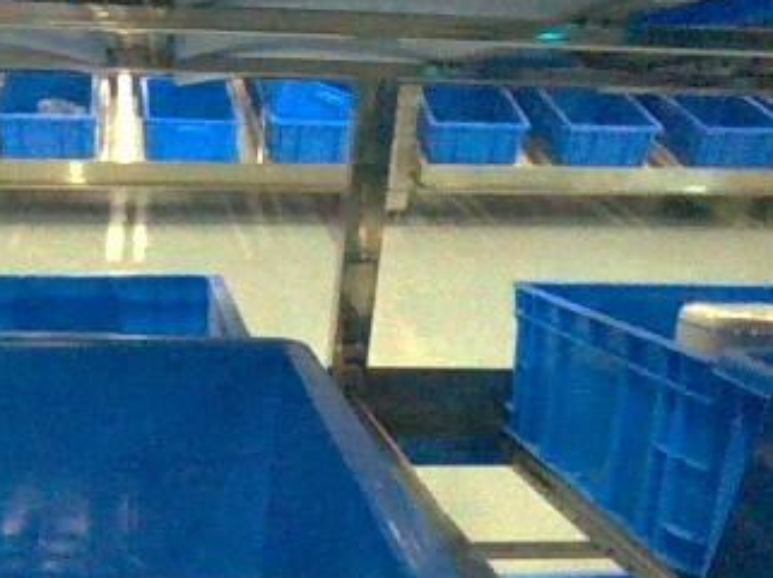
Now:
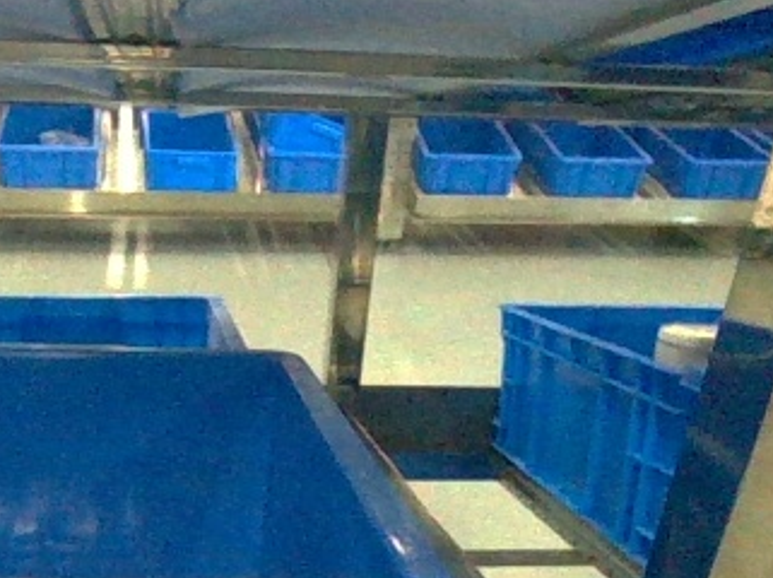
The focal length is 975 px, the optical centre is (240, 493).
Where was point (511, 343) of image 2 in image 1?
[525, 323]
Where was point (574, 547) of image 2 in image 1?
[591, 539]
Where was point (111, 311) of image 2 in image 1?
[107, 290]
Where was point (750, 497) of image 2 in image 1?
out of view
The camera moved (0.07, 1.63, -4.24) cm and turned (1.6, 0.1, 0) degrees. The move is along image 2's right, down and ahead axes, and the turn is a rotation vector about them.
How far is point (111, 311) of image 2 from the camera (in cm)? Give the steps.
In image 1: (107, 290)
Lens distortion: small
Corrected for the turn = (107, 290) rotated by (-1.6, -0.1, 0) degrees = (106, 318)
Parallax in y = 318 - 311 = 7 px, too small to triangulate
Depth: about 108.0 cm
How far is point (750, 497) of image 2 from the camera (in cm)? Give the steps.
In image 1: out of view, so can't triangulate
Depth: about 31.5 cm
